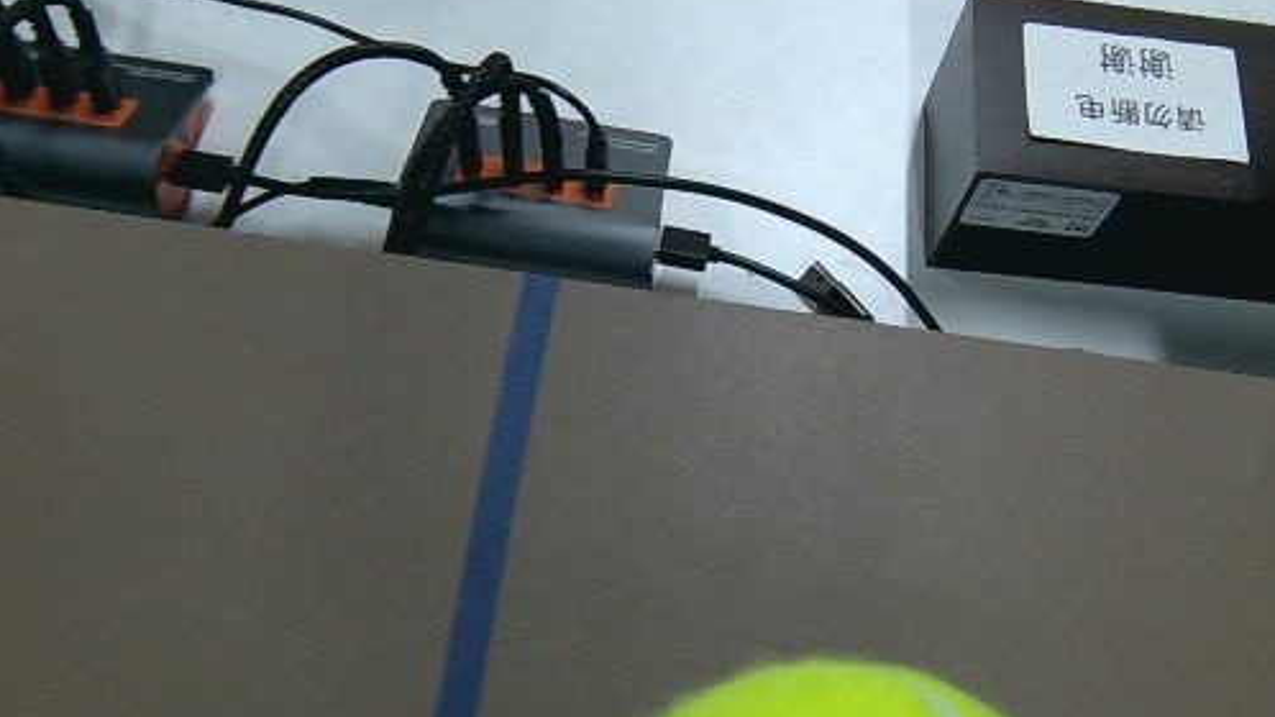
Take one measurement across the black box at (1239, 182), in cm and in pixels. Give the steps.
True span ≈ 10.0 cm
Opposite edges: (1227, 295), (1256, 27)
Span in the image = √((1256 - 1227)² + (295 - 27)²) = 270 px
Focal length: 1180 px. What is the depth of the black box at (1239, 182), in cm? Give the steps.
Distance = focal length · true span / span in the image = 1180 · 10.0 / 270 = 43.7 cm
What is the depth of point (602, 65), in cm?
48.3
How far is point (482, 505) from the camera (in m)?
0.30
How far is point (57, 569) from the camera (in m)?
0.29
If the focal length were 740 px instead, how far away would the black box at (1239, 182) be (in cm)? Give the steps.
Distance = focal length · true span / span in the image = 740 · 10.0 / 270 = 27.4 cm
